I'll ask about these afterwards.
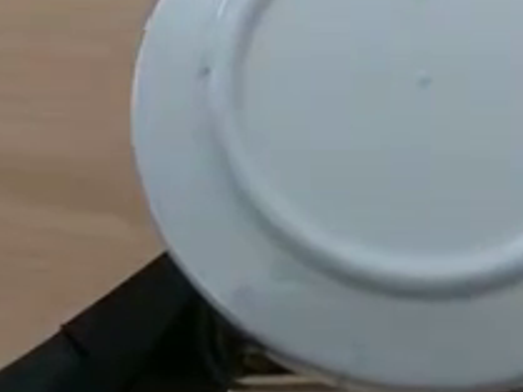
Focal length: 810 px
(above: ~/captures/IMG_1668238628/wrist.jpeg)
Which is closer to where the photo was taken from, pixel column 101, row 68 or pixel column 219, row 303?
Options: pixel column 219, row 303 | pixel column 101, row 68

pixel column 219, row 303

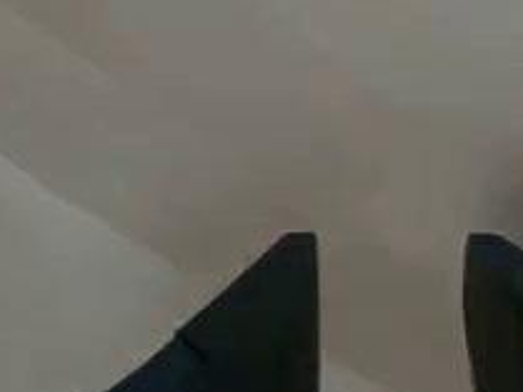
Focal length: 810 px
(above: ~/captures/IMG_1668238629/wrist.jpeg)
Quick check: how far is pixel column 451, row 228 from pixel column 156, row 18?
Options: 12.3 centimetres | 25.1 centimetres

12.3 centimetres

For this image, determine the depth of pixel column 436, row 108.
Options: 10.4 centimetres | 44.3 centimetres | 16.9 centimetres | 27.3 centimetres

27.3 centimetres

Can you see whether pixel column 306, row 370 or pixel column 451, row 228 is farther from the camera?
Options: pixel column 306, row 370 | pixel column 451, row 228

pixel column 451, row 228

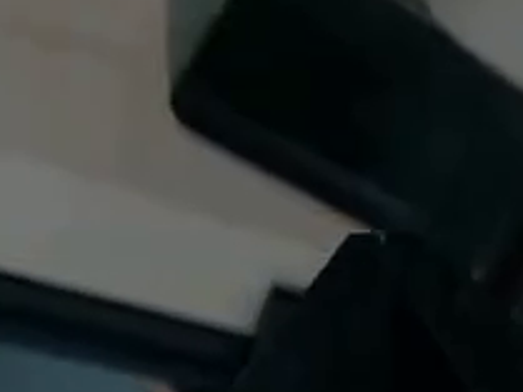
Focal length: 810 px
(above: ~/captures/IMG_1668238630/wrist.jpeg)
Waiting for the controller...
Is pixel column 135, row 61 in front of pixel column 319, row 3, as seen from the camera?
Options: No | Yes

No

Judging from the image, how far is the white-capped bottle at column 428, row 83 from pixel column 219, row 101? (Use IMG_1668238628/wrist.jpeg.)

1.6 centimetres.

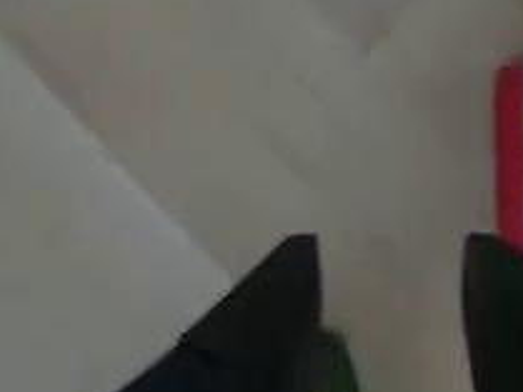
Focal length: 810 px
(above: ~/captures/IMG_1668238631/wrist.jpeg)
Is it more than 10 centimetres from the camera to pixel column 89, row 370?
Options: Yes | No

Yes

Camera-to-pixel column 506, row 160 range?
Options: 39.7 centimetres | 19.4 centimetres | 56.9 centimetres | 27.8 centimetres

19.4 centimetres

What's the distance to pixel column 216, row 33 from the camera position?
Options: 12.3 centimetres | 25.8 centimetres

25.8 centimetres

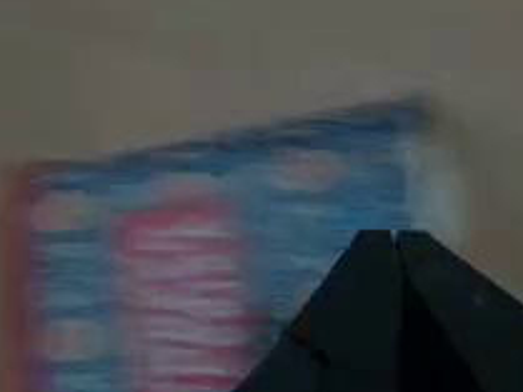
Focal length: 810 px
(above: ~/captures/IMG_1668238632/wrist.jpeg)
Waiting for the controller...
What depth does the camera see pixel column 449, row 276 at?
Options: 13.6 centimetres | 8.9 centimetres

8.9 centimetres

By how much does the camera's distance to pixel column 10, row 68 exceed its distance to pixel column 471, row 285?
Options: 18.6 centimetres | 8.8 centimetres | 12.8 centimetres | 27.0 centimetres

12.8 centimetres

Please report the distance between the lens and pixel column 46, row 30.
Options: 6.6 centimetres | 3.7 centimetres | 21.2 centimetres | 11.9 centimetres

21.2 centimetres

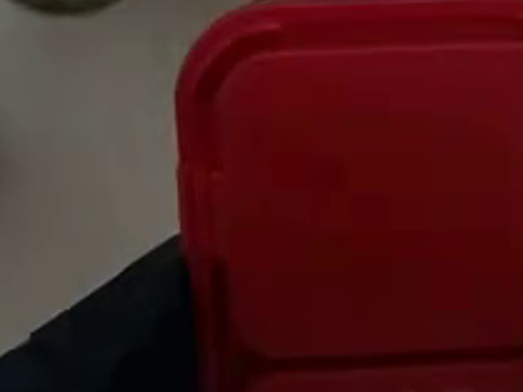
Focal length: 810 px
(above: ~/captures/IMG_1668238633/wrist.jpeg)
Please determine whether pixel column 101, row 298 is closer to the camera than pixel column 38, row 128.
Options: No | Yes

Yes

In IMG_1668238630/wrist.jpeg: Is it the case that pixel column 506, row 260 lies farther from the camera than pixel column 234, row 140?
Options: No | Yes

Yes

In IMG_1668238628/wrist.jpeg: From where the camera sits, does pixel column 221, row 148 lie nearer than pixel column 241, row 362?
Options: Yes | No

Yes

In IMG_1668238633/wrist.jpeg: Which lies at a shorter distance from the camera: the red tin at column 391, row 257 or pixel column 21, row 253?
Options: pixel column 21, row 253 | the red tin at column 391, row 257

the red tin at column 391, row 257

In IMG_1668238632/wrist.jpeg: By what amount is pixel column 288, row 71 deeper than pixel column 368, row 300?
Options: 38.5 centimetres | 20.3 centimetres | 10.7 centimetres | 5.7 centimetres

10.7 centimetres

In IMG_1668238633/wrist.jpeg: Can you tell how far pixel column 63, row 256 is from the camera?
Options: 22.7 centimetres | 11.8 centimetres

22.7 centimetres

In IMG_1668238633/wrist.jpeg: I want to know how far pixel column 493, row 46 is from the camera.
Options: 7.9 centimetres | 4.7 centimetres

7.9 centimetres

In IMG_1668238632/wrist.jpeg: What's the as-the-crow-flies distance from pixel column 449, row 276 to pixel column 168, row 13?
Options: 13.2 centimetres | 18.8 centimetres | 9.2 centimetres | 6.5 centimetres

13.2 centimetres

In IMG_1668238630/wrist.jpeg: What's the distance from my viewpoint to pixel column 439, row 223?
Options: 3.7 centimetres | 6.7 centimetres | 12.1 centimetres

12.1 centimetres

